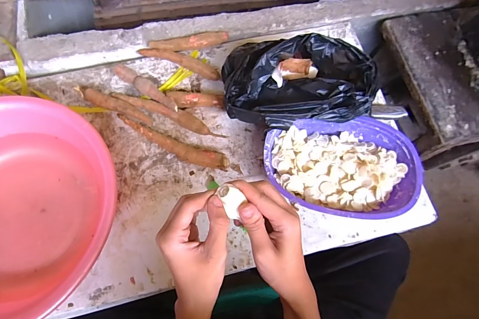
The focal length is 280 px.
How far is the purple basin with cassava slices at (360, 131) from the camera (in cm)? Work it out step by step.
Endpoints: (264, 168), (423, 168)
Actual size: about 33.2 cm
Size in pixels = 423 - 264 = 159 px
Depth = focal length * actual size / size in pixels = 280 * 33.2 / 159 = 58.5 cm
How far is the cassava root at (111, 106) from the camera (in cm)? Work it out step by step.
Endpoints: (80, 91), (152, 119)
Actual size: about 17.6 cm
Size in pixels = sqrt((152 - 80)^2 + (119 - 91)^2) = 77 px
Depth = focal length * actual size / size in pixels = 280 * 17.6 / 77 = 64.0 cm
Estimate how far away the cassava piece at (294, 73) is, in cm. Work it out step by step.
Endpoints: (272, 79), (316, 67)
Actual size: about 9.9 cm
Size in pixels = sqrt((316 - 272)^2 + (79 - 67)^2) = 46 px
Depth = focal length * actual size / size in pixels = 280 * 9.9 / 46 = 60.3 cm
